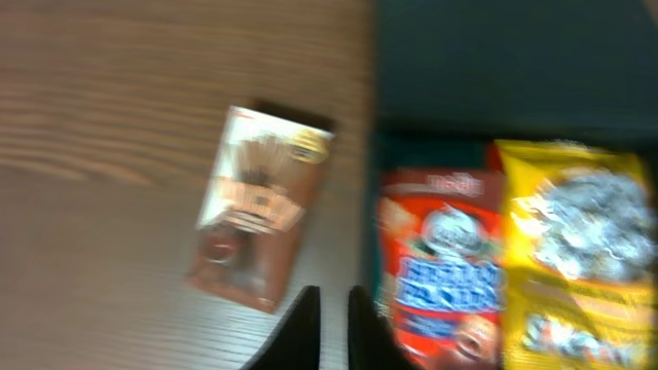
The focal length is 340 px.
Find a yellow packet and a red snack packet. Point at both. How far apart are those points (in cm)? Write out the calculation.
Yellow packet: at (579, 315), depth ~ 21.1 cm
Red snack packet: at (439, 204), depth ~ 18.7 cm
Offset across the image ~ 12.2 cm
Depth offset = 21.1 - 18.7 = 2.4 cm
Distance = sqrt(offset across the image**2 + depth offset**2) = sqrt(12.2**2 + 2.4**2) = 12.4 cm
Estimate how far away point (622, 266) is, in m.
0.211
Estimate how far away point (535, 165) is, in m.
0.213
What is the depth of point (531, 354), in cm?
20.2
